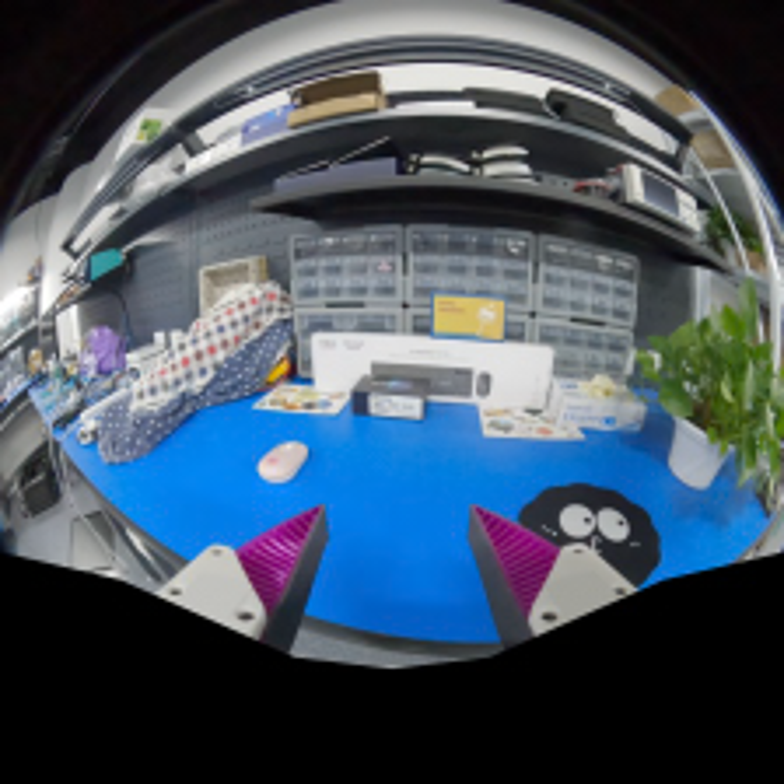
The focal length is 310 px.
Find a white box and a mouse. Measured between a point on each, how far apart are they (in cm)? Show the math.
White box: pixel (428, 362), depth ≈ 64.6 cm
Mouse: pixel (285, 460), depth ≈ 41.3 cm
Gap in the image plane ≈ 28.1 cm
Depth gap = 64.6 − 41.3 = 23.3 cm
Total distance = √(gap in the image plane² + depth gap²) = √(28.1² + 23.3²) = 36.5 cm
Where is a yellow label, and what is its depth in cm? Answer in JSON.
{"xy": [467, 316], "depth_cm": 59.5}
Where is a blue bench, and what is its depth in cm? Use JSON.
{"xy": [404, 491], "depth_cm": 39.8}
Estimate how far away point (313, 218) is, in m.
0.776
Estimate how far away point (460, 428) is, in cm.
56.2
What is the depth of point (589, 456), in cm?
44.9
